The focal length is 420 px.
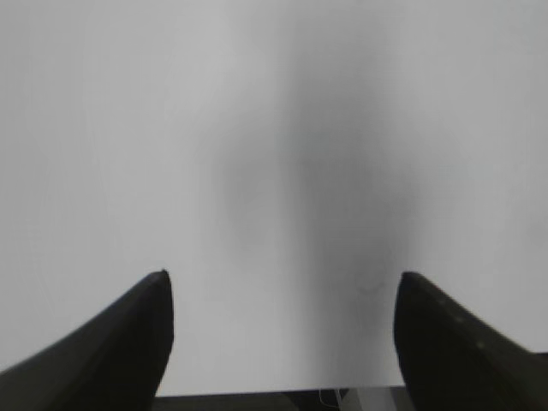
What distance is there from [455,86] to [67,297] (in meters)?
0.271

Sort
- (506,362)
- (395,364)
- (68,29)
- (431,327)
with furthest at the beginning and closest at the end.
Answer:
1. (395,364)
2. (68,29)
3. (431,327)
4. (506,362)

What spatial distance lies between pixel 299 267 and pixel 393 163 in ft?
0.296

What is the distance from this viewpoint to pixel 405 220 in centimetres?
27.2

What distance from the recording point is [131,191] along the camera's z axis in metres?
0.251

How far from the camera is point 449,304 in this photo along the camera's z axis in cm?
9.8

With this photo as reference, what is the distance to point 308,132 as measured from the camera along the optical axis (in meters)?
0.248

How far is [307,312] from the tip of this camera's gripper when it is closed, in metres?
0.177

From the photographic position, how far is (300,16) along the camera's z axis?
0.226 m

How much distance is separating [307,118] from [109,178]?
0.397ft

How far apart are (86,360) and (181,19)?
0.623 ft

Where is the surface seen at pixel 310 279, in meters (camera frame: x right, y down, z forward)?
(0.024, 0.059, 0.281)

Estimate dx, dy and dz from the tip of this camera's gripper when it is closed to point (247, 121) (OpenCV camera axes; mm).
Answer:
(-18, -72, 122)

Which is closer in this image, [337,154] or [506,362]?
[506,362]

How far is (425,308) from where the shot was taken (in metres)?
0.098

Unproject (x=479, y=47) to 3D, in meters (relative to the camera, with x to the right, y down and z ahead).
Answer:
(0.115, -0.081, 0.239)

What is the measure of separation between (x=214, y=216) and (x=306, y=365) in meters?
0.131

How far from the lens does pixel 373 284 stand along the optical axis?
0.936 feet

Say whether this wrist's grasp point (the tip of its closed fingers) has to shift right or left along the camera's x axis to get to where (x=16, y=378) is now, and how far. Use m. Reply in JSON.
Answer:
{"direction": "left", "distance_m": 0.044}

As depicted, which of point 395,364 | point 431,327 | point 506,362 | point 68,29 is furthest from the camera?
point 395,364

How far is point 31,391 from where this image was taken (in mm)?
65

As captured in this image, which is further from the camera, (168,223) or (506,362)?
(168,223)

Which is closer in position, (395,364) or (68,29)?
(68,29)

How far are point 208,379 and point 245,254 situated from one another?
102mm

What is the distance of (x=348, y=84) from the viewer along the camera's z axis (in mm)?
240

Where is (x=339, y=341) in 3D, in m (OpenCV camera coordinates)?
(0.046, 0.105, 0.297)

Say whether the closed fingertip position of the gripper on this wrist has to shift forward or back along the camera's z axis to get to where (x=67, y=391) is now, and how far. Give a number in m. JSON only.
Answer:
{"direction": "back", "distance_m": 0.055}
